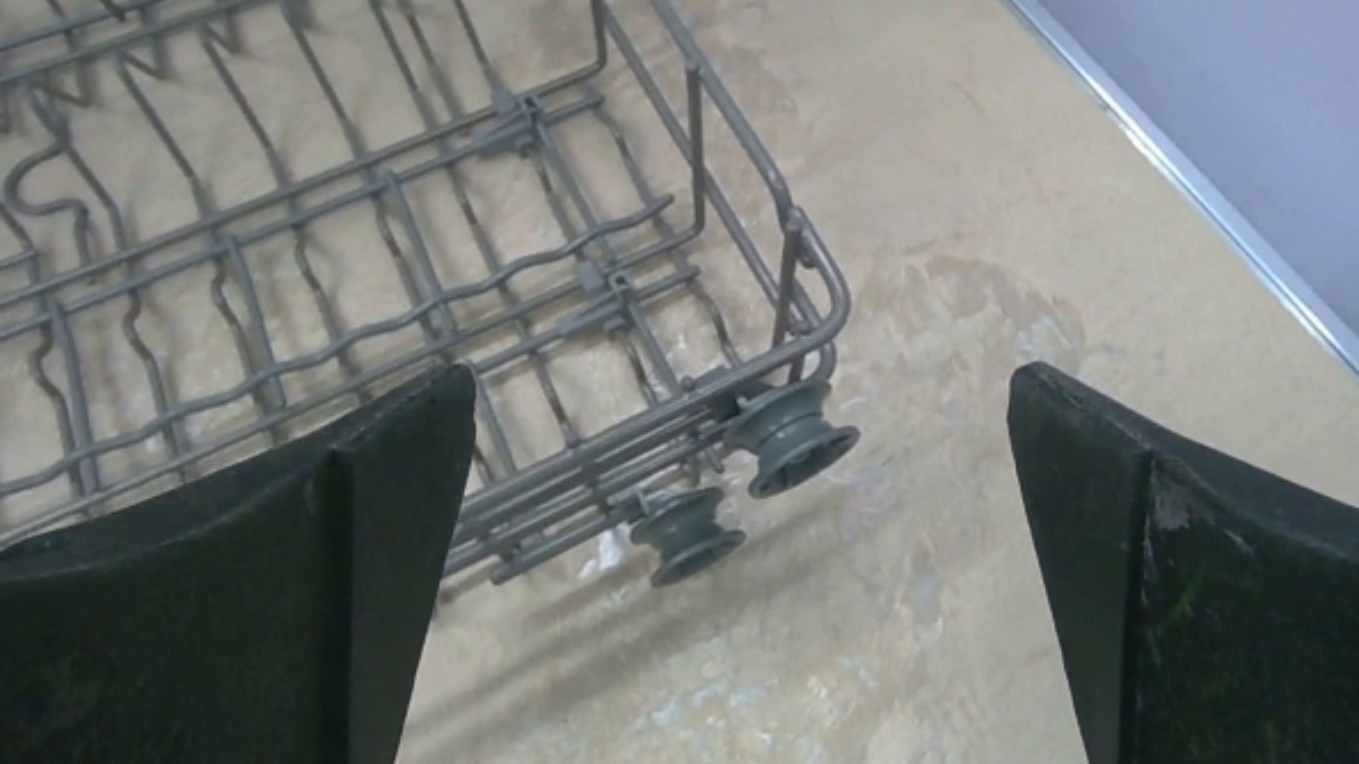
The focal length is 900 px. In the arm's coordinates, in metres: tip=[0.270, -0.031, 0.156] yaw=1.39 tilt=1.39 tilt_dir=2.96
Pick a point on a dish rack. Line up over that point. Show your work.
Dish rack: pixel (362, 110)
Where the gripper would land: (745, 533)
Error right in the image ≈ -0.150 m
Error up in the image ≈ 0.172 m
Image right, in the arm's axes = (cos(yaw), sin(yaw)) = (cos(1.39), sin(1.39)) = (0.180, 0.984)
Image up, in the arm's axes = (-sin(yaw), cos(yaw)) = (-0.984, 0.180)
Move = error right * image right + error up * image up = -0.150 * (0.180, 0.984) + 0.172 * (-0.984, 0.180) = (-0.196, -0.117) m
Target = tip + move = (0.270, -0.031) + (-0.196, -0.117) = (0.074, -0.148) m
Length of the move = sqrt((-0.196)^2 + (-0.117)^2) = 0.228 m
Lined up before the move (within 0.02 m)? 0.228 >= 0.02, so no
